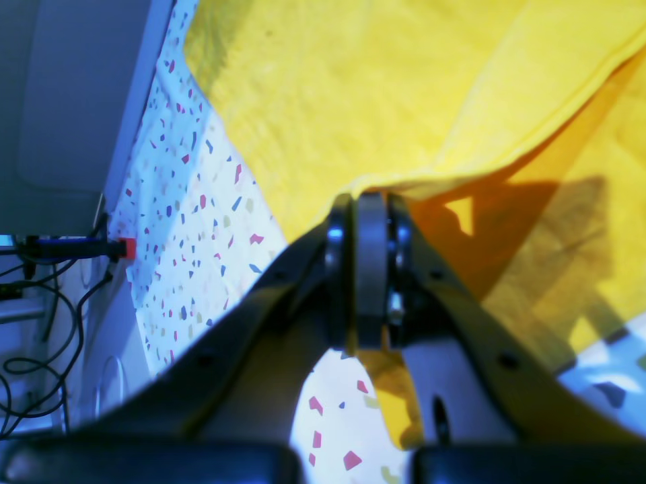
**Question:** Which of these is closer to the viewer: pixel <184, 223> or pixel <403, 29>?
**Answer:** Pixel <403, 29>

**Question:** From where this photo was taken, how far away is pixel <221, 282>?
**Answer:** 12.3 inches

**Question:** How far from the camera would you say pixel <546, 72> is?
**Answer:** 4.6 inches

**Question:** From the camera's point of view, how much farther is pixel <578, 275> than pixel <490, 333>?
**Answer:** 1.7 inches

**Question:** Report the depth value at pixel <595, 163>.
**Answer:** 4.2 inches

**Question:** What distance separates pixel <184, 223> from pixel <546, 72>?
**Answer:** 13.2 inches

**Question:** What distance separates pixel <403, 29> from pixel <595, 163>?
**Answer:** 4.2 inches

